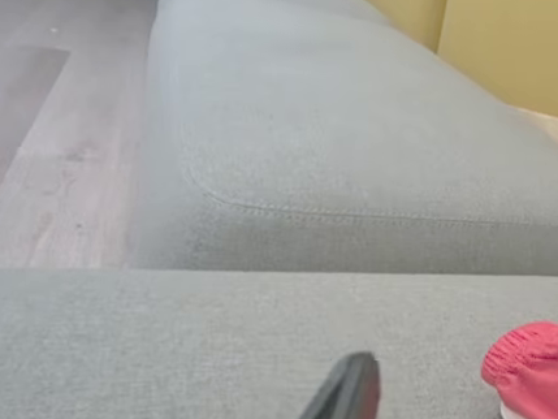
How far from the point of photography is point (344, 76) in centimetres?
92.1

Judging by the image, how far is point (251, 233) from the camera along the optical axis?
1.949 ft

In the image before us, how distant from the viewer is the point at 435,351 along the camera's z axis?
0.320 metres

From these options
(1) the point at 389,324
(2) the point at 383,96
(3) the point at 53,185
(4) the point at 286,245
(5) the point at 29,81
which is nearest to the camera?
(1) the point at 389,324

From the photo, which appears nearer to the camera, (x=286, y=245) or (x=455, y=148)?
(x=286, y=245)

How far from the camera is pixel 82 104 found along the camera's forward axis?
1.843 m

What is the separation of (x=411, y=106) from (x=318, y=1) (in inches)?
33.58

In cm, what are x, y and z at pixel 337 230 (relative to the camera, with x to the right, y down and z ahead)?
(5.2, 1.9, 60.1)

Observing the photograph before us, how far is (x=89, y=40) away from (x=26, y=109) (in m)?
0.756

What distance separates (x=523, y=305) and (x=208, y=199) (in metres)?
0.316

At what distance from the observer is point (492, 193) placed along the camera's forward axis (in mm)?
653

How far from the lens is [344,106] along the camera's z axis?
0.789m

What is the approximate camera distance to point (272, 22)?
1201 millimetres

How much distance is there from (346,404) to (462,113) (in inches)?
32.96

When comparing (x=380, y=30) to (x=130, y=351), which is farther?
(x=380, y=30)

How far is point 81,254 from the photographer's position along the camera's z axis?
1.148 metres

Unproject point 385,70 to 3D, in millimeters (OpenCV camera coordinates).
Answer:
(159, -210, 1001)

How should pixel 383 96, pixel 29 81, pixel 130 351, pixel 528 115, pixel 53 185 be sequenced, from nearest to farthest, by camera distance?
pixel 130 351, pixel 383 96, pixel 528 115, pixel 53 185, pixel 29 81

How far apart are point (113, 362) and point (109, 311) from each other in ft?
0.153

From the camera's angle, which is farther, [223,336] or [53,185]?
[53,185]

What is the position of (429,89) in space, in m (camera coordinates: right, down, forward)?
(0.223, -0.186, 0.984)

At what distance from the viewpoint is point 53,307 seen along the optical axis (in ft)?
1.143

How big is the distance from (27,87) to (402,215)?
4.943 ft
